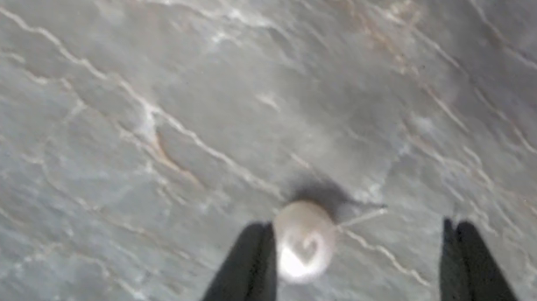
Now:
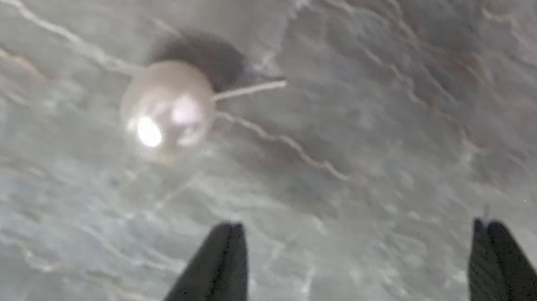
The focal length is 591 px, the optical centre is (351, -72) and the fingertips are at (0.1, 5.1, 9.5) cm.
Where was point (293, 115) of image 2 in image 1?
[389, 232]
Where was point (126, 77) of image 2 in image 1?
[265, 194]
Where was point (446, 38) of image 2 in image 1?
[516, 186]
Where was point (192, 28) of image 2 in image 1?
[319, 162]
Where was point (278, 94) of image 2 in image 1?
[380, 217]
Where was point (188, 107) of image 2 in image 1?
[316, 239]
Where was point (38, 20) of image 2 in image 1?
[206, 147]
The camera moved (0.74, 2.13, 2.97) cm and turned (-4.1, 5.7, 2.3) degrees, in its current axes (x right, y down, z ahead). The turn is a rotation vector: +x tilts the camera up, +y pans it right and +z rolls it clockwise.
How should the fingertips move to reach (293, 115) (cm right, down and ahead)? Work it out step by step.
In image 1: (389, 232)
Lens distortion: small, but non-square pixels can throw off triangulation
Depth by eye ≈ 9.8 cm
Right of the camera ≈ -1.0 cm
Down from the camera ≈ 2.9 cm
From the fingertips = (right, down, depth) - fingertips = (-1.0, 2.9, 9.8) - (0.1, 5.1, 9.5) = (-1.1, -2.2, 0.3) cm
Between the fingers? no
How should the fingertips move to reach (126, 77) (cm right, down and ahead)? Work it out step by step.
In image 1: (265, 194)
Lens distortion: small
With the camera's turn undone = (265, 194) rotated by (4.1, -5.7, -2.3) degrees = (217, 153)
Disparity in x = 217 - 126 = 91 px
Pixels from centre = 217 - 351 = -134 px
Depth = (focal length · move right - pixels from centre · move ahead) / disparity = (591 · 0.74 - (-134) · 2.97) / 91 = (437.34 - (-397.98)) / 91 = 835.32 / 91 = 9.2 cm
Right of the camera = (x - centre x) · depth / focal length = (126 - 351) · 9.2 / 591 = -3.5 cm
Down from the camera = (y - centre y) · depth / focal length = (77 - (-72)) · 9.2 / 591 = 2.3 cm
From the fingertips = (right, down, depth) - fingertips = (-3.5, 2.3, 9.2) - (0.1, 5.1, 9.5) = (-3.6, -2.8, -0.3) cm
Between the fingers? no
